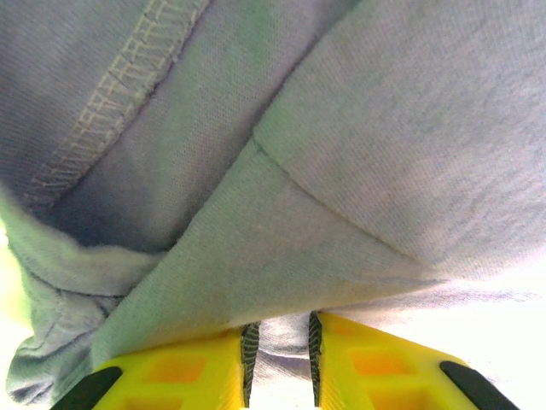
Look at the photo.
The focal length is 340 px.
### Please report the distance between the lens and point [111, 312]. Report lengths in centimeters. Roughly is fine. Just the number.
7

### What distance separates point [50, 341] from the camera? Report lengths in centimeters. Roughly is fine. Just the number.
7

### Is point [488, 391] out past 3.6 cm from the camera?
Yes

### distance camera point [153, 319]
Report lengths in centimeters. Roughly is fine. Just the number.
6

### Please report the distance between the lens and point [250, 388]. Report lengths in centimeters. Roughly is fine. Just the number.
9

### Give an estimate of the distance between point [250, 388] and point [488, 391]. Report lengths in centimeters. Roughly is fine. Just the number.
5

